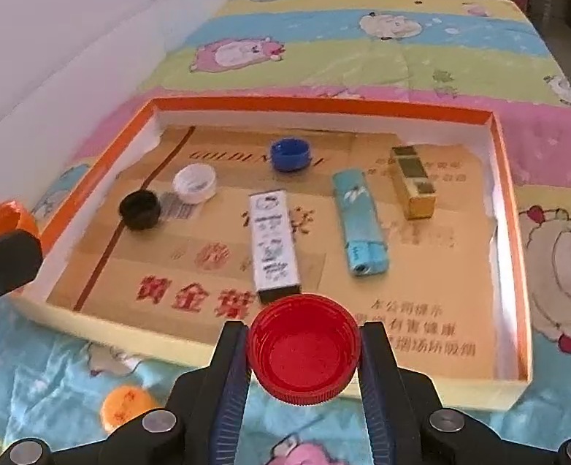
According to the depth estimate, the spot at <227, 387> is 95 mm from the camera.
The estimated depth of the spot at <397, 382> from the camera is 92 mm.
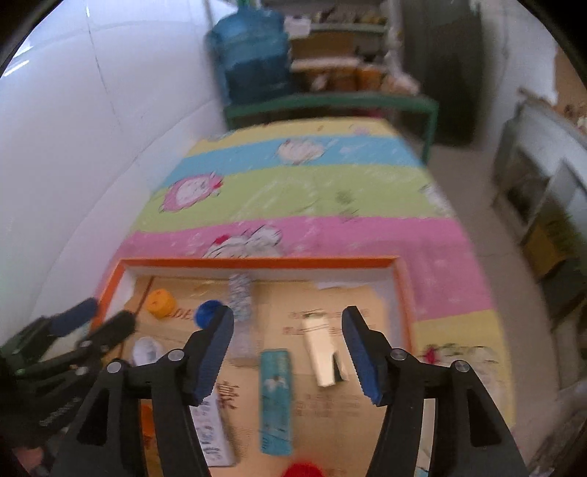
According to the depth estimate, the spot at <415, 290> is 186 mm from the camera.
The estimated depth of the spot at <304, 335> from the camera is 172 mm.
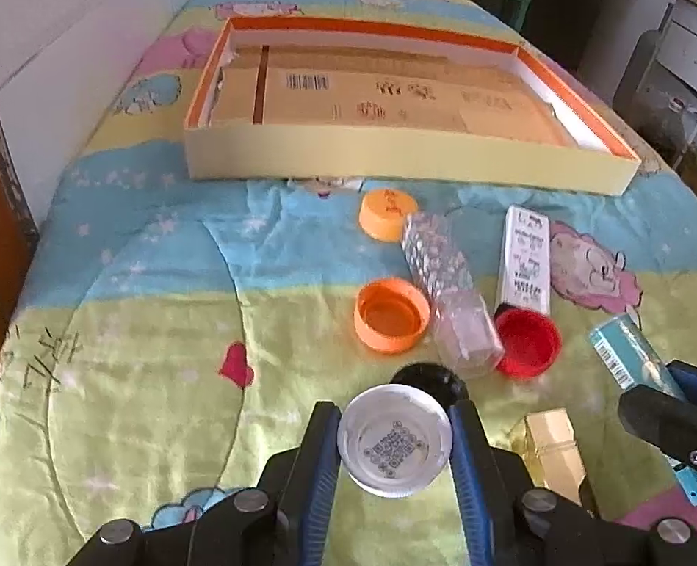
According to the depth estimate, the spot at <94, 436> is 138 mm from the camera.
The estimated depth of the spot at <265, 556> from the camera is 70 mm.
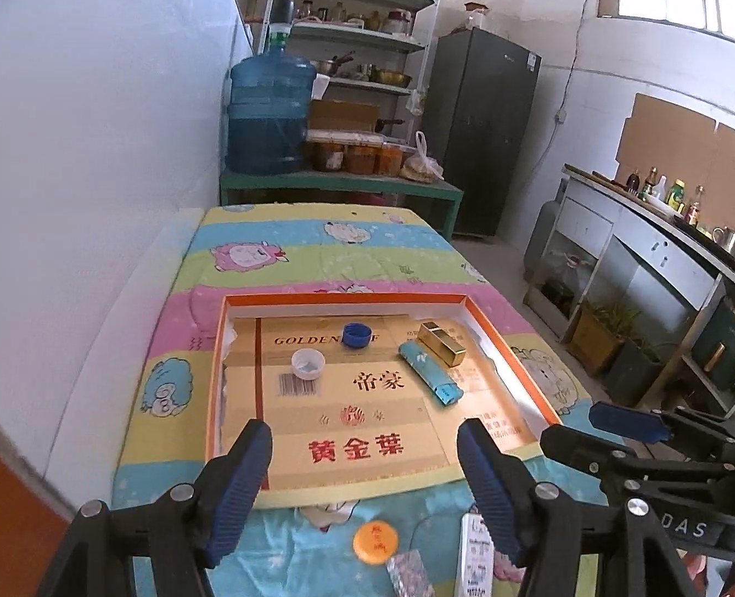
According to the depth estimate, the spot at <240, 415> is 251 mm from the camera.
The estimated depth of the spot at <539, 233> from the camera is 1715 mm.
